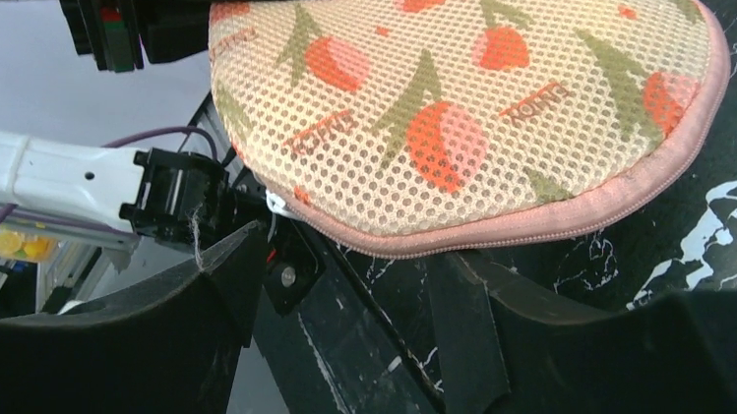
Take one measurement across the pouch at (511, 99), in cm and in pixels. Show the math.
Physical size ≈ 15.0 cm
Edges: (214, 99), (720, 99)
Size in the image = 720 − 214 = 506 px
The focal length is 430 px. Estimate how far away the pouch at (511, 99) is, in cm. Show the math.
Distance from the camera = focal length × physical size / size in the image = 430 × 15.0 / 506 = 12.7 cm
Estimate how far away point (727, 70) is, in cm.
12.6
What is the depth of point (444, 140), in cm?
11.9
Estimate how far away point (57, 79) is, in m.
0.546
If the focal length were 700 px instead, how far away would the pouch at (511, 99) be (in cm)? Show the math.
Distance from the camera = focal length × physical size / size in the image = 700 × 15.0 / 506 = 20.8 cm
